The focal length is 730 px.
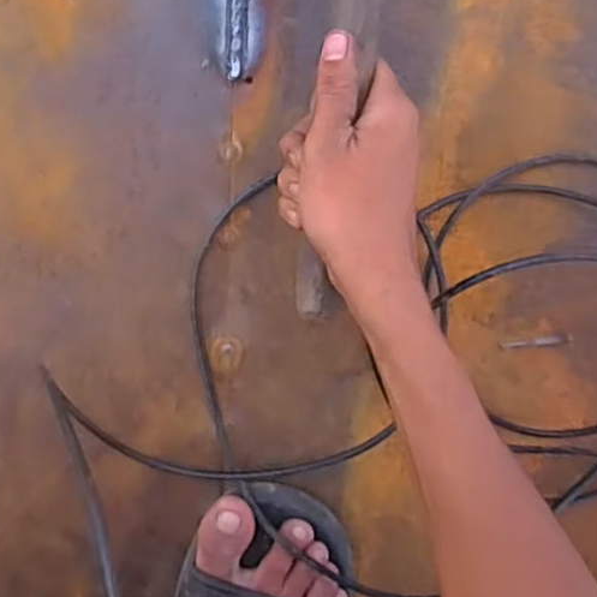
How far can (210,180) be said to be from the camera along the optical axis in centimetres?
45.7

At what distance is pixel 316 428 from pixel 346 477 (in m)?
0.044

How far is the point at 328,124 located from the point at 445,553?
0.670ft

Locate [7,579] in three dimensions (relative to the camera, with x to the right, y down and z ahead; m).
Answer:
(-0.201, 0.186, 0.515)

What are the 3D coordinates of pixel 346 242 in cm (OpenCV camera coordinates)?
(2.2, -3.0, 36.2)

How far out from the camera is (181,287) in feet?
1.558

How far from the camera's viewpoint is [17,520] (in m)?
0.498

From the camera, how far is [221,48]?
435 mm

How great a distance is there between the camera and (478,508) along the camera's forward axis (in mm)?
353

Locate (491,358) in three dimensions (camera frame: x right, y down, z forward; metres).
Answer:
(0.126, 0.035, 0.518)

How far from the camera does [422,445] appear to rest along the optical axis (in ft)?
1.188

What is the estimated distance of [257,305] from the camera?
484mm

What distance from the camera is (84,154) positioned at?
0.446 meters

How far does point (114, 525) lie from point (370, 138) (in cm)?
31.0

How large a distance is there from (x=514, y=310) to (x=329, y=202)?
0.670 feet

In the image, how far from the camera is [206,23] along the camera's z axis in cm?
43.1
